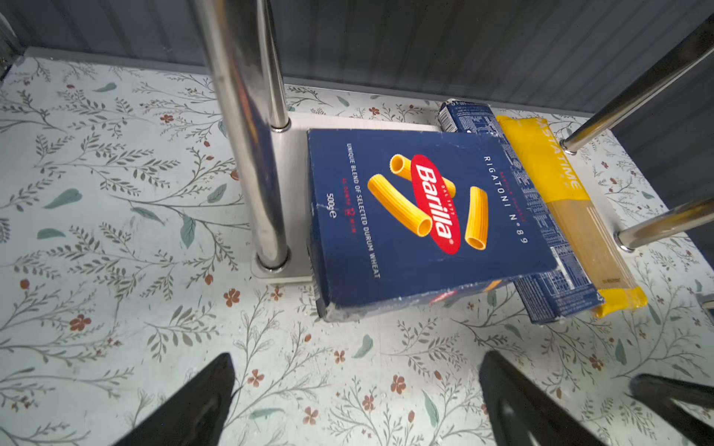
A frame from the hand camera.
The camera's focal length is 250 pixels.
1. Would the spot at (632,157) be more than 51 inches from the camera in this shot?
no
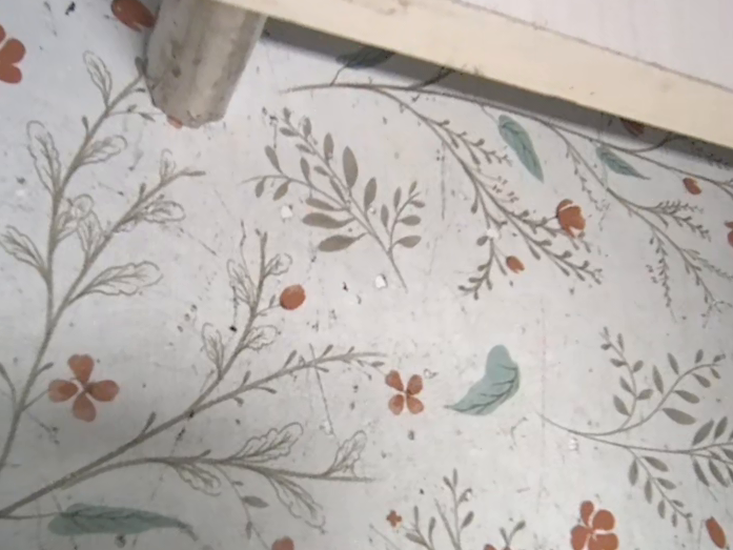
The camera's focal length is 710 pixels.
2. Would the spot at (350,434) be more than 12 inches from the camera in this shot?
no
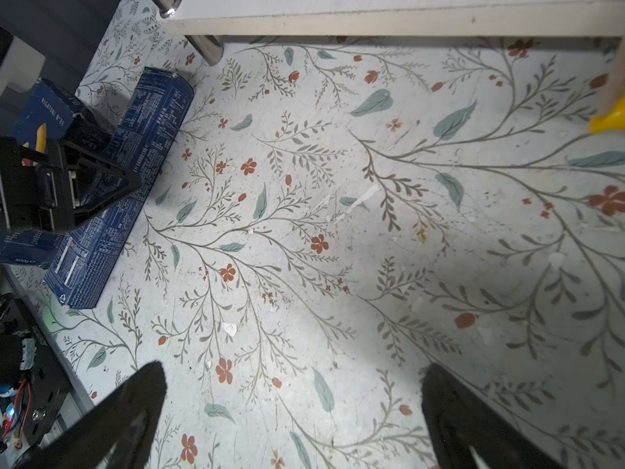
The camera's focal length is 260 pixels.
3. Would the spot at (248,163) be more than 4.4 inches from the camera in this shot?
yes
